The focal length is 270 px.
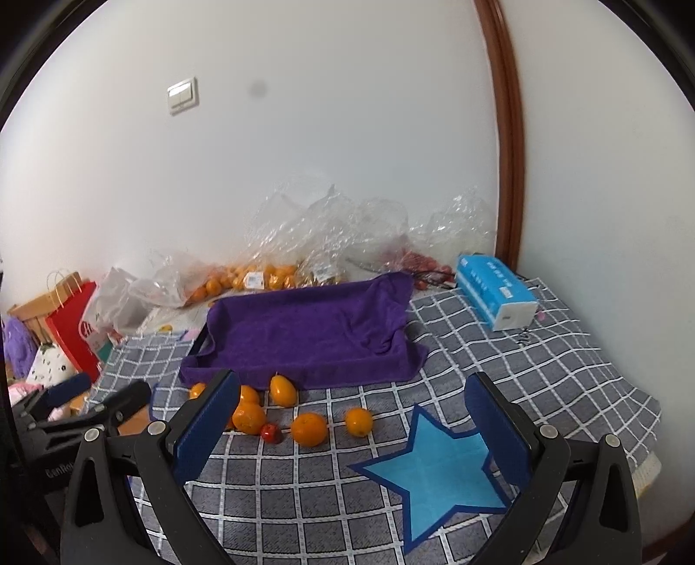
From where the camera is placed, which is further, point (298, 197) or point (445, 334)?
point (298, 197)

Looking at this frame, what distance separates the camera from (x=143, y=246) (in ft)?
1.979

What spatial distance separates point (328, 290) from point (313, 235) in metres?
0.146

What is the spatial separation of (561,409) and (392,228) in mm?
400

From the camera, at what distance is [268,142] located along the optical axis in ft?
1.700

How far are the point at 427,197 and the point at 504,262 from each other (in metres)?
0.290

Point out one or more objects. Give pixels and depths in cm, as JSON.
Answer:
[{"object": "blue tissue box", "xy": [495, 289], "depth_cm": 37.7}, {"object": "small red fruit", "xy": [270, 433], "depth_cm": 26.4}, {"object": "purple towel", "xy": [304, 335], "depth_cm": 43.0}]

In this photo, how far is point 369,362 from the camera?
0.326 meters

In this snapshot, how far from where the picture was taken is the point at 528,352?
0.327 metres

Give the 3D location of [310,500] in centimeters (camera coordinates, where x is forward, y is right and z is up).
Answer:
(20.4, -4.1, -19.7)

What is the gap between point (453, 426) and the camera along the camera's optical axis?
26.2 cm

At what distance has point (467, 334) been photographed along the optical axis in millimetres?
376

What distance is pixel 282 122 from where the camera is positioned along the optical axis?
498 mm

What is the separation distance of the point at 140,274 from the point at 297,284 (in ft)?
1.813

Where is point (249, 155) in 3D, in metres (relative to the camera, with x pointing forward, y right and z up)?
(0.528, -0.238, 0.329)

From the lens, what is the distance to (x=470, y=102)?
482 mm

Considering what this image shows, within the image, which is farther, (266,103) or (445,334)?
(266,103)
